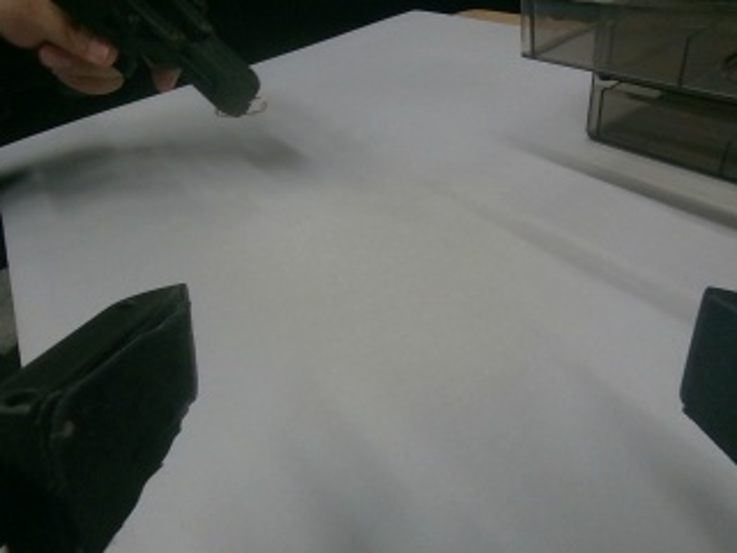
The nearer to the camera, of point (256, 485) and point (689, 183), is point (256, 485).
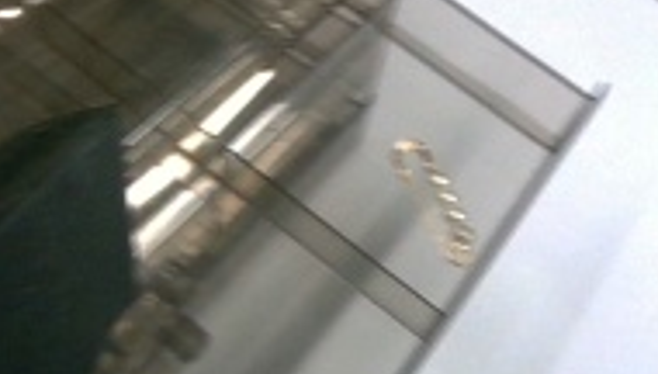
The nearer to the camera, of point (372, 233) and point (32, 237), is point (32, 237).
